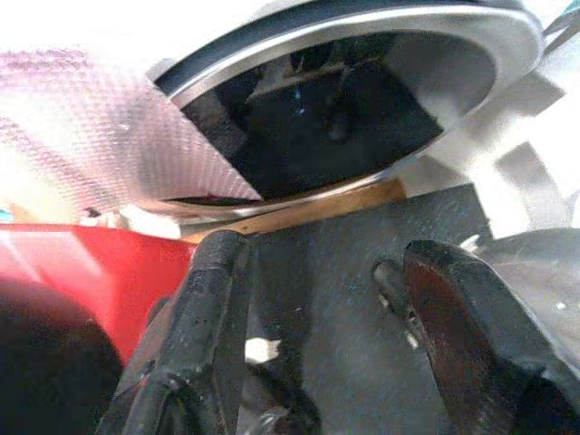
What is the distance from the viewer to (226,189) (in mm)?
433

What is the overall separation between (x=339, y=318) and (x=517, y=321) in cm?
66.2

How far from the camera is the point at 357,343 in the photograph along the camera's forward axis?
68.8cm

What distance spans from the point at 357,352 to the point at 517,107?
0.489 meters

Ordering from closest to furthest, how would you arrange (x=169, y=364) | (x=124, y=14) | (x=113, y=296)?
(x=169, y=364) → (x=124, y=14) → (x=113, y=296)

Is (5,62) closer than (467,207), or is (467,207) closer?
(5,62)

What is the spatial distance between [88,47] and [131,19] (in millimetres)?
34

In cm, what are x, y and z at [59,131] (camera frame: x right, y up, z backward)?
(-18.4, 6.7, -28.8)

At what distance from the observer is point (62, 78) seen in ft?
0.784

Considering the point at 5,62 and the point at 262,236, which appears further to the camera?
the point at 262,236

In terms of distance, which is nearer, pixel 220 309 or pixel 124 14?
pixel 220 309

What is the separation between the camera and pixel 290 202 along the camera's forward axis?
0.721 m

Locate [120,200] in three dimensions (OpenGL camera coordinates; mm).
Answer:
(-196, 18, -416)

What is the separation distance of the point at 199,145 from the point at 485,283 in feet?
0.946

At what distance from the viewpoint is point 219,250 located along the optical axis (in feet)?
0.263

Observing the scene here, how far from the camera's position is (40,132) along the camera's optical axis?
285 mm

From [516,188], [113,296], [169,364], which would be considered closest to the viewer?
[169,364]

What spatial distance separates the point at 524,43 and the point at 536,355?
34.8 cm

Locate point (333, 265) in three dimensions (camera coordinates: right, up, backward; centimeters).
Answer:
(8.1, -9.7, -71.9)

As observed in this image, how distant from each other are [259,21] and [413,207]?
23.10 inches

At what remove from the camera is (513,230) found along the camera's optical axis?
0.690 meters

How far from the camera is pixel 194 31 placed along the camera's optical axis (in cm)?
23.7

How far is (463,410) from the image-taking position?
0.072 m
